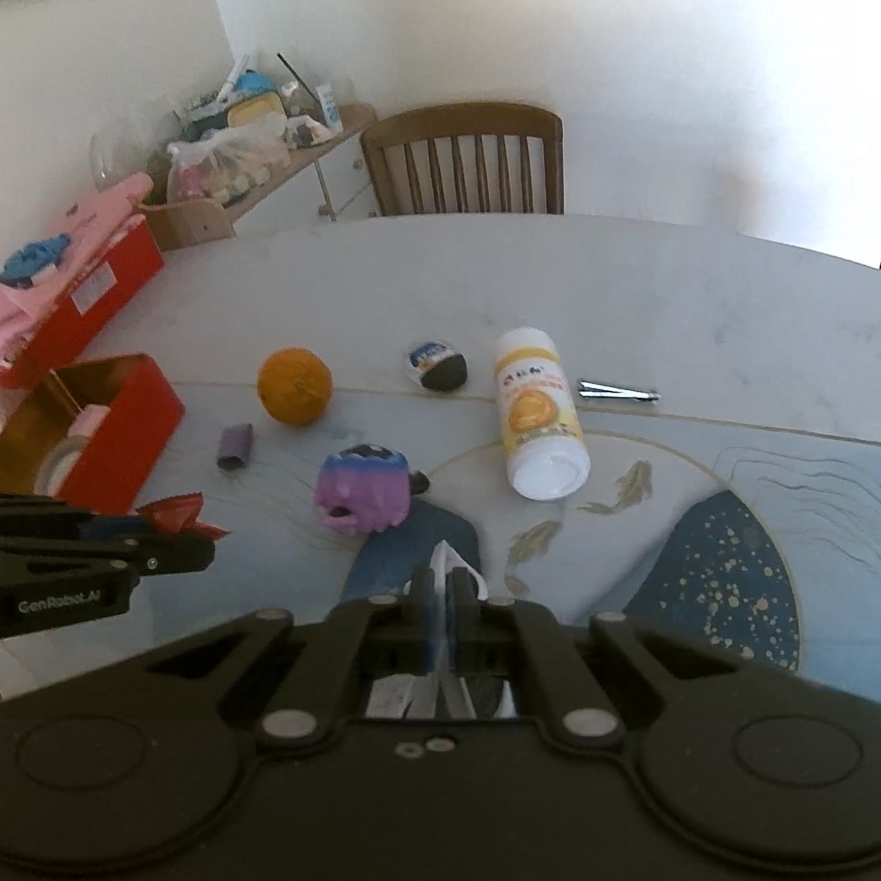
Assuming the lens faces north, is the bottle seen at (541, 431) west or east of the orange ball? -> east
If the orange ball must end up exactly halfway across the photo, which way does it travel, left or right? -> right
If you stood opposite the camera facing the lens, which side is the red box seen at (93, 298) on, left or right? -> right
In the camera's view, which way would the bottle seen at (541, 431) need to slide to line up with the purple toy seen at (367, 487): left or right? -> left
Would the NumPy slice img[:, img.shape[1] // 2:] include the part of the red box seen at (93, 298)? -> no
